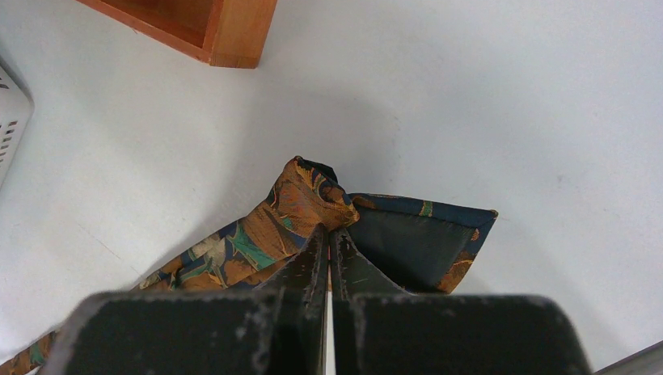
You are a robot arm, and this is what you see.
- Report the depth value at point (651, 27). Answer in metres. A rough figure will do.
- 0.15 metres.
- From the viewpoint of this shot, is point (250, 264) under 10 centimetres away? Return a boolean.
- False
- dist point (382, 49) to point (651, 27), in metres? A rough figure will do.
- 0.12 metres.
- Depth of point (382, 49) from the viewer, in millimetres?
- 198 millimetres.
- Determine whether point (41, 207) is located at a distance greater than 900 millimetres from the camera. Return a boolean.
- False
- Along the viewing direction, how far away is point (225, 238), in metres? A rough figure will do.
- 0.25 metres.
